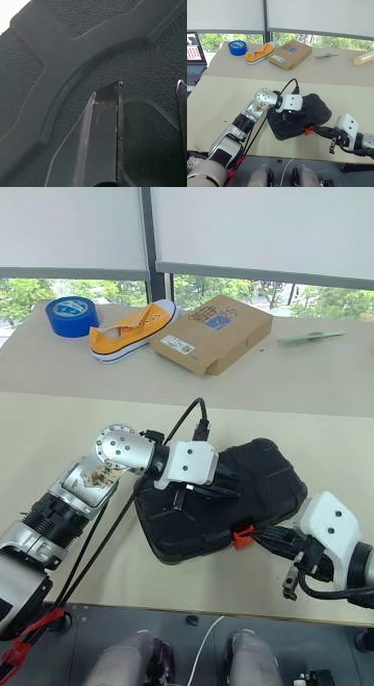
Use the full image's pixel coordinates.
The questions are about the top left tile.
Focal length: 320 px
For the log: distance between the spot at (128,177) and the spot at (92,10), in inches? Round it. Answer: 3 inches.
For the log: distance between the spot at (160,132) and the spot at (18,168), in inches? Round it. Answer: 2 inches.
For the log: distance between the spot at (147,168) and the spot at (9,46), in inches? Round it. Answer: 3 inches.
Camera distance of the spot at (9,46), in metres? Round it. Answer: 0.15 metres.
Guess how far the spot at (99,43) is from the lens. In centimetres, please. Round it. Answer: 12 centimetres.
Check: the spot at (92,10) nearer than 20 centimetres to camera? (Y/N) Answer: Y.
